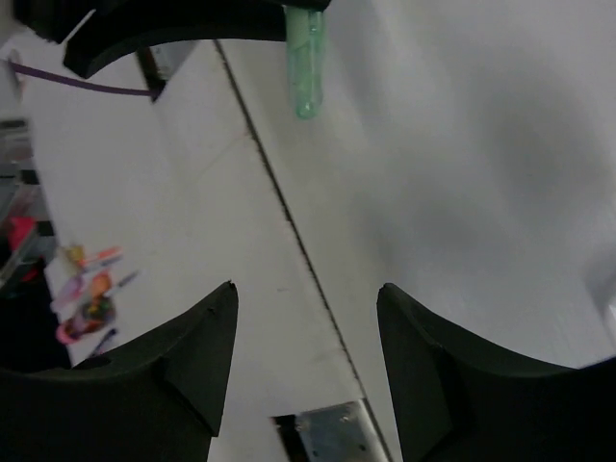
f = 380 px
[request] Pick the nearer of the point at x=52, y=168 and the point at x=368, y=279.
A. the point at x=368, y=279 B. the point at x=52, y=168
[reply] A
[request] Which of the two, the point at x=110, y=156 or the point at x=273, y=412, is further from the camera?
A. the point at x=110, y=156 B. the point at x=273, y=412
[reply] A
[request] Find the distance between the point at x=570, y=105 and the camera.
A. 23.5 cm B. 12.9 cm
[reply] A
